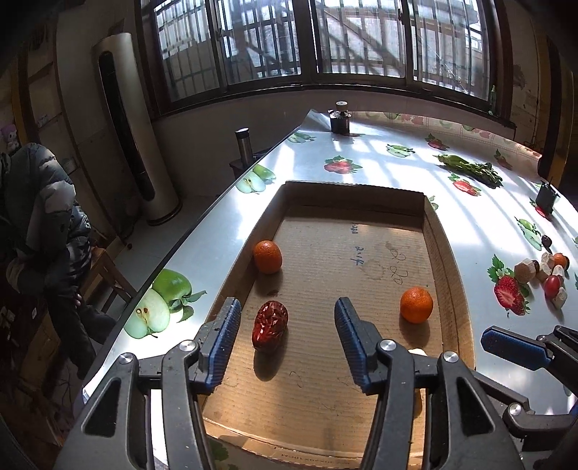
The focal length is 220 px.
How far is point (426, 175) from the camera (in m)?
0.365
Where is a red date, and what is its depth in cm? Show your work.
Position in the image: (270, 325)
Edge pixels: (254, 322), (285, 330)
Span in pixels = √((285 - 254)² + (330 - 322)²) = 32 px
Actual span ≈ 2.5 cm
Distance from the camera = focal length × actual span / span in pixels = 220 × 2.5 / 32 = 17.2 cm
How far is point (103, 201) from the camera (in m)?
1.267
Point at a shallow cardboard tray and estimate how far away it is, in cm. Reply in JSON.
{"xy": [431, 231], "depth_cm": 22.7}
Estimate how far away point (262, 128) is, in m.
1.305
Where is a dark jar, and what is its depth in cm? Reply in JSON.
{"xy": [339, 119], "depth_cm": 54.9}
